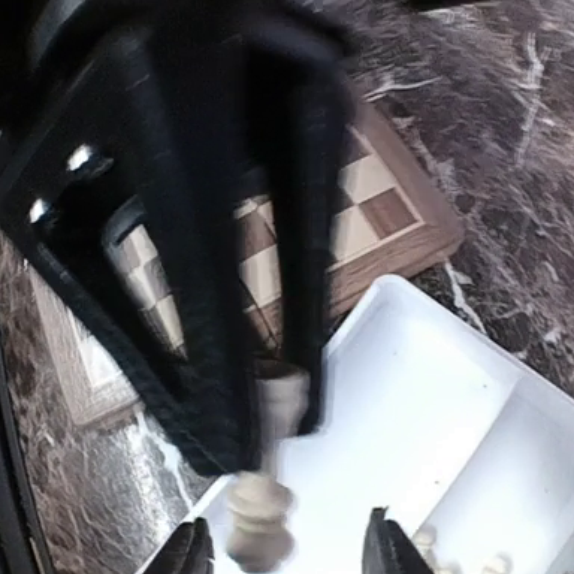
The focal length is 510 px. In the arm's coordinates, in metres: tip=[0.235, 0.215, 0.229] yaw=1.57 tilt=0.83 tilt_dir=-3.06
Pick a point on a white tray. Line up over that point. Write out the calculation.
White tray: pixel (443, 432)
Spot straight below the gripper: (289, 542)
Offset right in the picture ≈ 0.076 m
Offset up in the picture ≈ 0.038 m
Picture right, in the arm's axes = (cos(yaw), sin(yaw)) = (cos(1.57), sin(1.57)) = (0.001, 1.000)
Picture up, in the arm's axes = (-sin(yaw), cos(yaw)) = (-1.000, 0.001)
Move = offset right × picture right + offset up × picture up = 0.076 × (0.001, 1.000) + 0.038 × (-1.000, 0.001) = (-0.038, 0.076) m
Goal = tip + move = (0.235, 0.215) + (-0.038, 0.076) = (0.197, 0.291) m
Distance to move = √((-0.038)² + 0.076²) = 0.085 m
Already lined up (within 0.02 m)? 0.085 ≥ 0.02, so no
